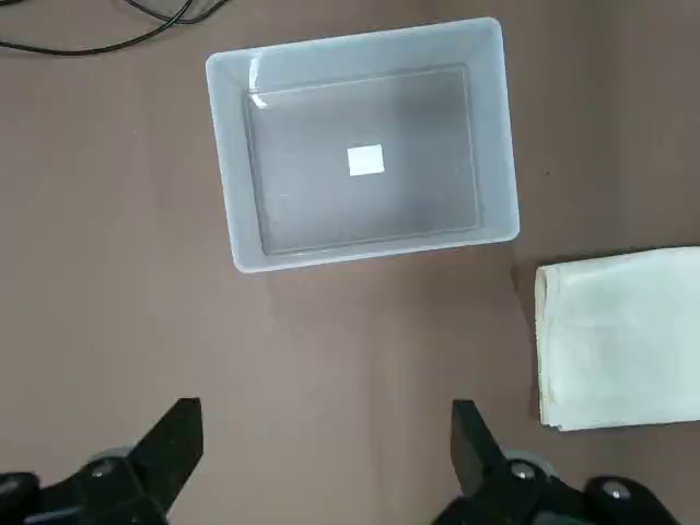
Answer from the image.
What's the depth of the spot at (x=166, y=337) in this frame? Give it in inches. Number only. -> 23.1
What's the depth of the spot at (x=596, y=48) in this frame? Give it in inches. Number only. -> 21.7
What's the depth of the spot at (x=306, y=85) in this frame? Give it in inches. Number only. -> 21.9
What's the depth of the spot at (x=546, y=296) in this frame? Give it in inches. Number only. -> 22.3
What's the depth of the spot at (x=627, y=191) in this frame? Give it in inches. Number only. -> 22.2
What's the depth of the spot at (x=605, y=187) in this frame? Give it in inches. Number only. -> 22.2
